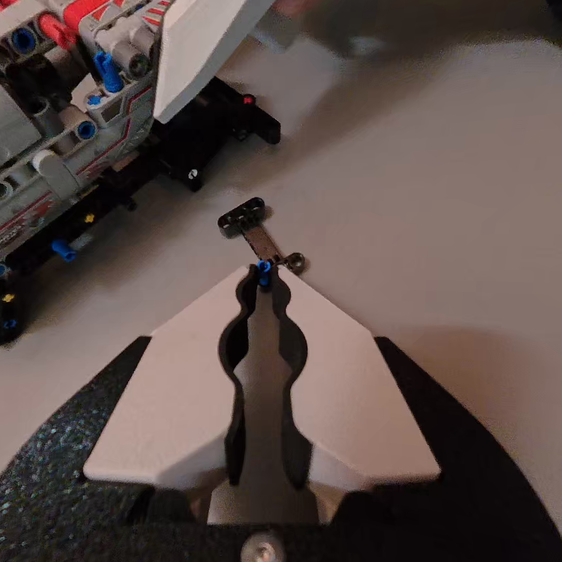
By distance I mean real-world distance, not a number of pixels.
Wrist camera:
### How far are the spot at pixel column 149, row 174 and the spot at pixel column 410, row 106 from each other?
about 0.133 m

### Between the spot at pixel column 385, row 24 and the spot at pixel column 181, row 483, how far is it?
about 0.243 m

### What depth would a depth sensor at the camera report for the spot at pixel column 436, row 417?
about 0.074 m

